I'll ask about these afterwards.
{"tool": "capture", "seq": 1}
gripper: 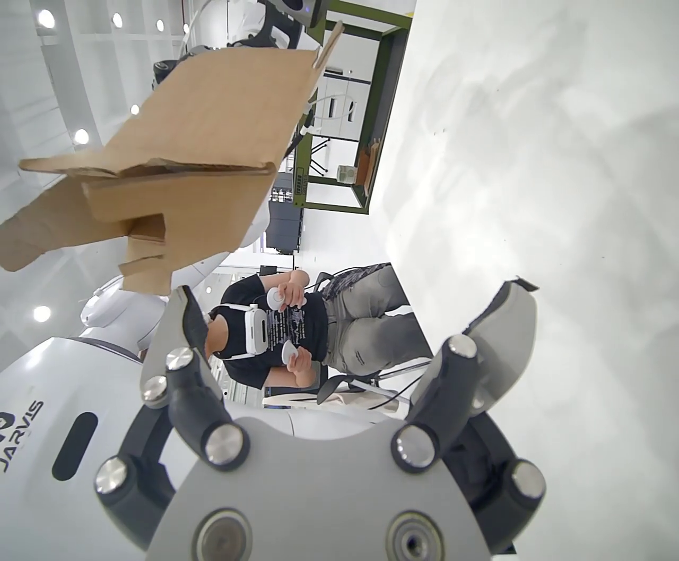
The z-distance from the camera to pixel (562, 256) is 18.3 cm.
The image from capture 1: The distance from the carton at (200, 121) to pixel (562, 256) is 25.7 cm.
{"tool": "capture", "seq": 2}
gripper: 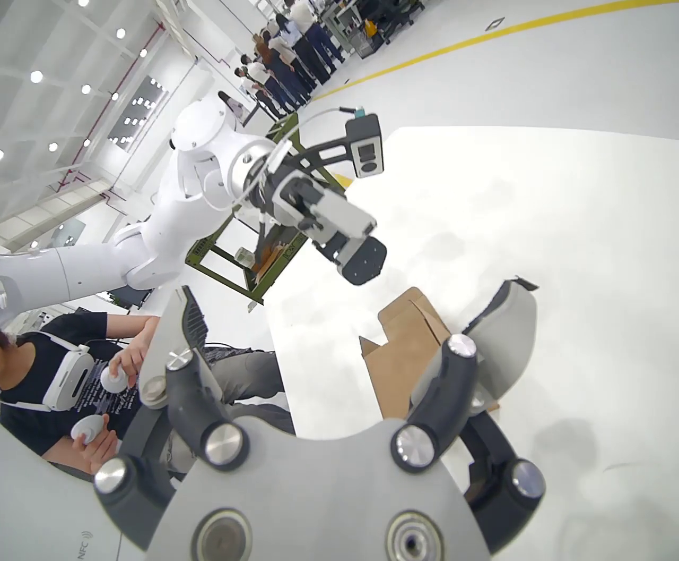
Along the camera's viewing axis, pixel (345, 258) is 28.1 cm out.
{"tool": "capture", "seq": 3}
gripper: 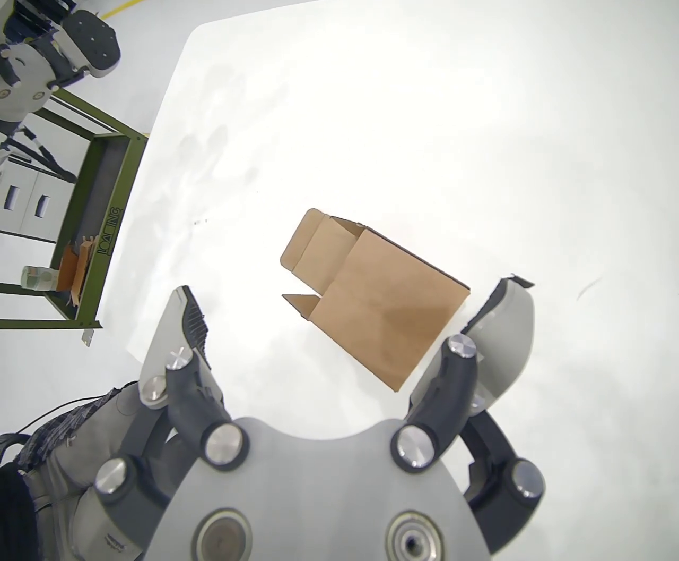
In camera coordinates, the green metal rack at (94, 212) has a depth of 86.2 cm.
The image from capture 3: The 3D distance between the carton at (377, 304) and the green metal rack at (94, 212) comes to 111.7 cm.
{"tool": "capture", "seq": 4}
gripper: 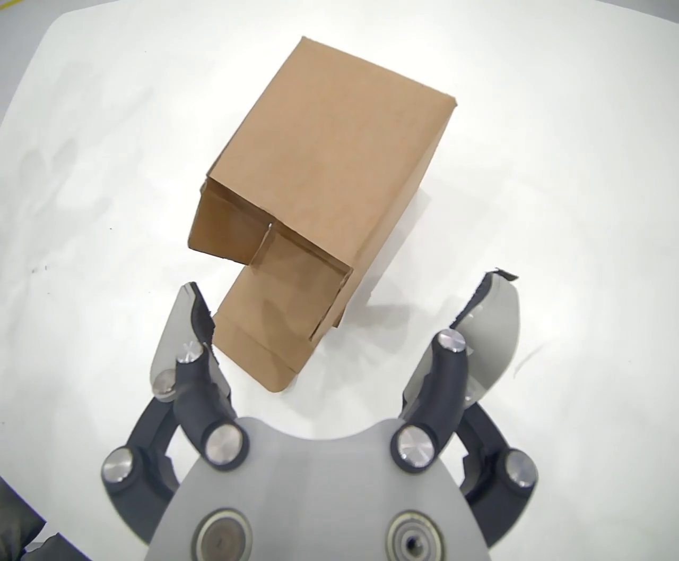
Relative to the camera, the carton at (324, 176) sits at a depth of 11.3 cm.
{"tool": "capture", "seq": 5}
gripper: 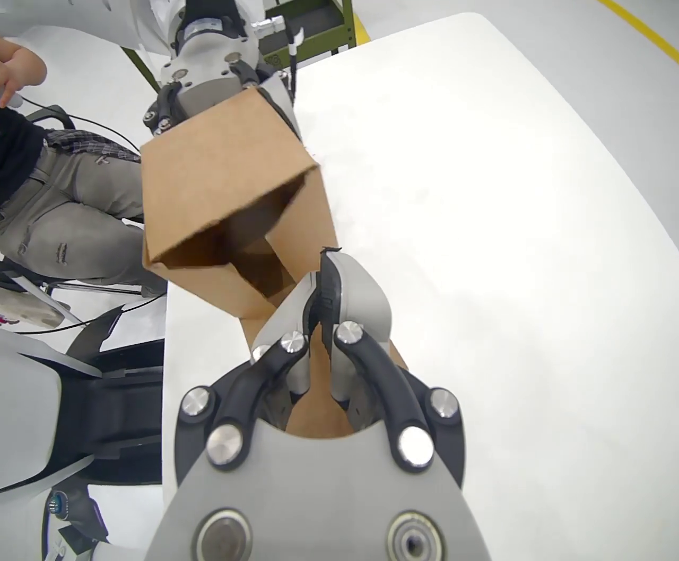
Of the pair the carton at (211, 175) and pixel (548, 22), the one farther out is pixel (548, 22).
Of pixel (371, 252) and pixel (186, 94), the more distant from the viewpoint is pixel (371, 252).
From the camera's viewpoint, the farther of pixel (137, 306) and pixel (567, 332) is pixel (137, 306).
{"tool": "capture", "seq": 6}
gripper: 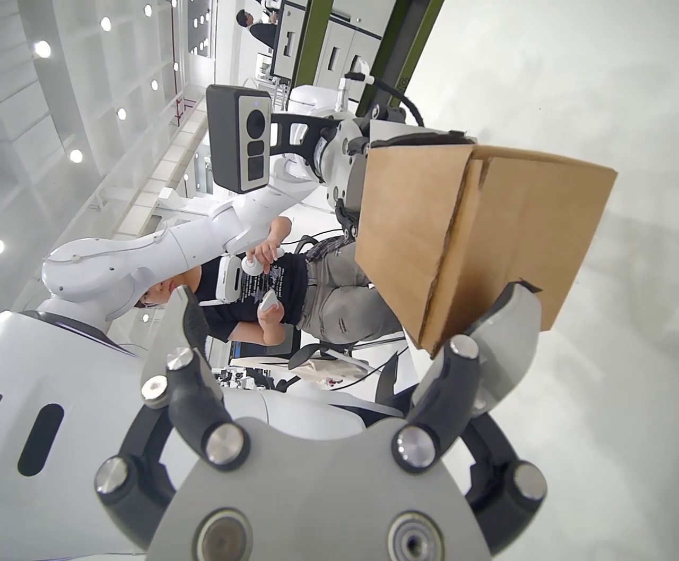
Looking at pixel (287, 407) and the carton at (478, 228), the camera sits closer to the carton at (478, 228).
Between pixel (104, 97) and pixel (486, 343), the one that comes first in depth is pixel (486, 343).
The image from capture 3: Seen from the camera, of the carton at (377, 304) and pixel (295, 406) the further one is pixel (295, 406).
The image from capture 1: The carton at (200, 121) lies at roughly 11.0 cm from the camera.
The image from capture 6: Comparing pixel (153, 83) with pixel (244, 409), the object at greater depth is pixel (153, 83).
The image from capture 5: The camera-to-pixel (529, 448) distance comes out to 20.1 cm.
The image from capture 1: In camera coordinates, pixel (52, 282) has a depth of 334.8 cm.
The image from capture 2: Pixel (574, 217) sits 25.9 cm from the camera.
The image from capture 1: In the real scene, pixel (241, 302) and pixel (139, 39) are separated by 619.4 cm, point to point.
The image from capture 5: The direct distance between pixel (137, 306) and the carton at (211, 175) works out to 71.5 cm.
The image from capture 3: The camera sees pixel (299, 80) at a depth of 33.2 cm.
